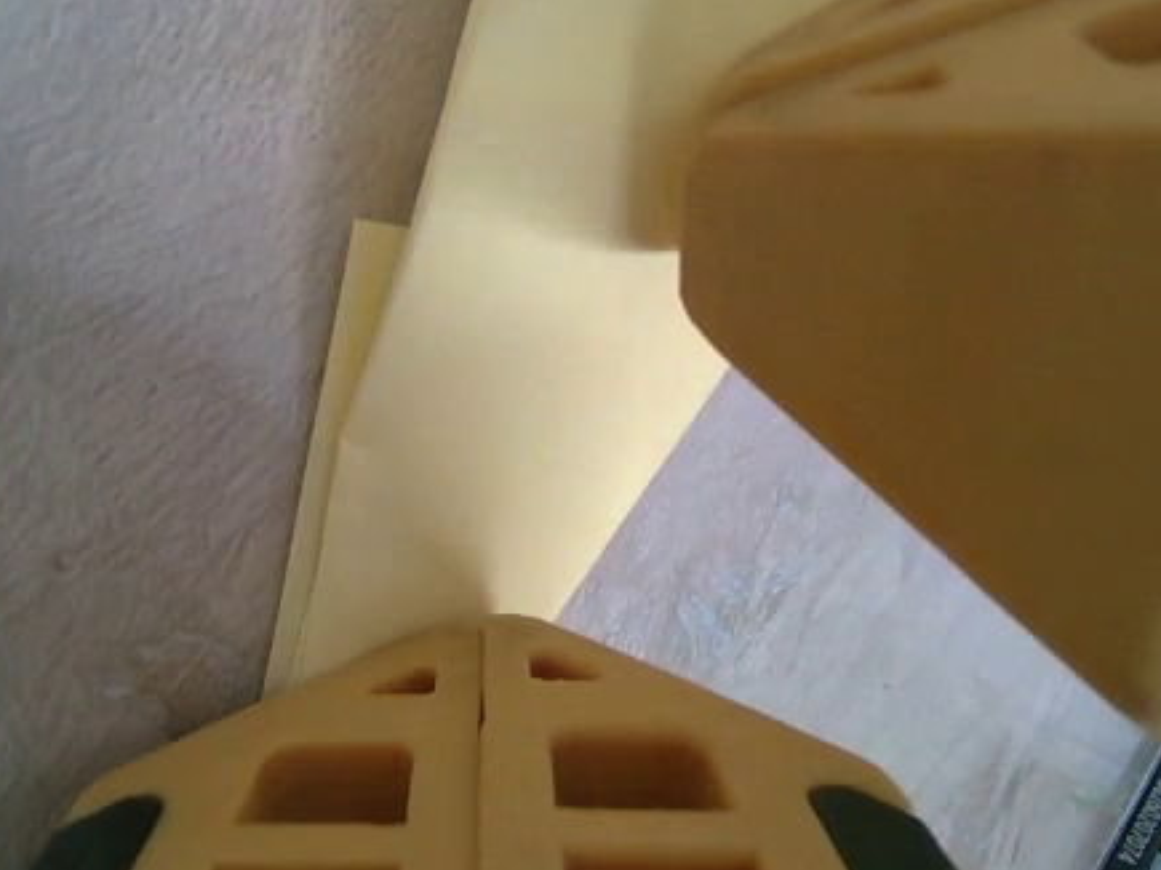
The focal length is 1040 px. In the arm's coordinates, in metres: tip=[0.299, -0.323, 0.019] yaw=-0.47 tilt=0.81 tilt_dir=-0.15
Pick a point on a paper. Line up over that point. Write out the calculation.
Paper: at (535, 428)
Spot straight below the gripper: (460, 657)
Gap right in the picture ≈ 0.004 m
Gap up in the picture ≈ 0.022 m
Picture right, in the arm's axes = (cos(yaw), sin(yaw)) = (cos(-0.47), sin(-0.47)) = (0.892, -0.453)
Picture up, in the arm's axes = (-sin(yaw), cos(yaw)) = (0.453, 0.892)
Move = gap right × picture right + gap up × picture up = 0.004 × (0.892, -0.453) + 0.022 × (0.453, 0.892) = (0.014, 0.018) m
Goal = tip + move = (0.299, -0.323) + (0.014, 0.018) = (0.313, -0.305) m
Distance to move = √(0.014² + 0.018²) = 0.023 m
Lined up already (within 0.02 m)? 0.023 ≥ 0.02, so no
